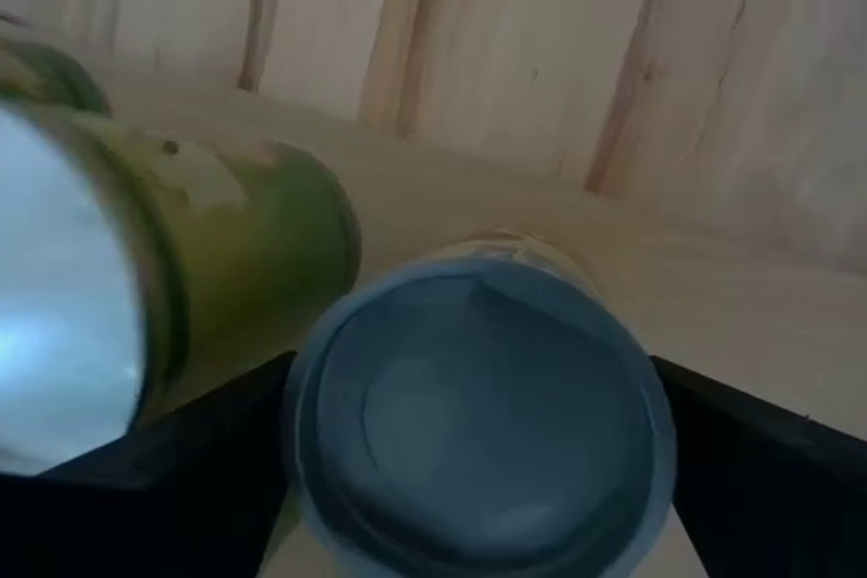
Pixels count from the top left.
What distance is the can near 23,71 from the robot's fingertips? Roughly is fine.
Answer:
Around 16 centimetres to the can near 23,71.
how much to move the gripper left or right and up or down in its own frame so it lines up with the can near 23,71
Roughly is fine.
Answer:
Go 13 centimetres to the left and 7 centimetres up.
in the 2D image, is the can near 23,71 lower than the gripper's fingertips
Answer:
No.
